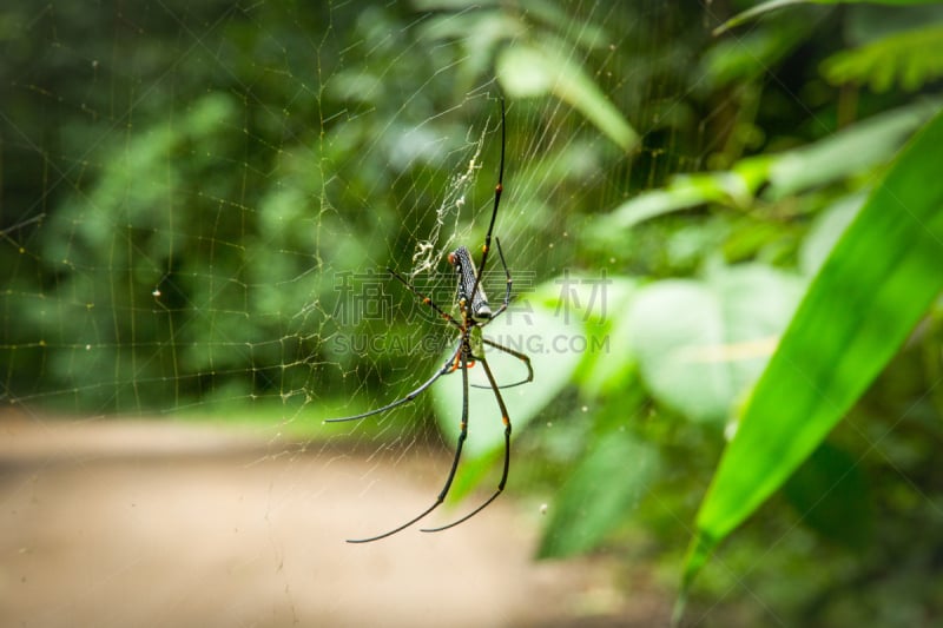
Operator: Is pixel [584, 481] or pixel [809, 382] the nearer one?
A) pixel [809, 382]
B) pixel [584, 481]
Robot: A
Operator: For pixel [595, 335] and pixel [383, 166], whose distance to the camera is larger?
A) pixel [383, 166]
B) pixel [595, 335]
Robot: A
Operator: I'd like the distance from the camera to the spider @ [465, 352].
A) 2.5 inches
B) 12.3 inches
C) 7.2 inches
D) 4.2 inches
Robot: B
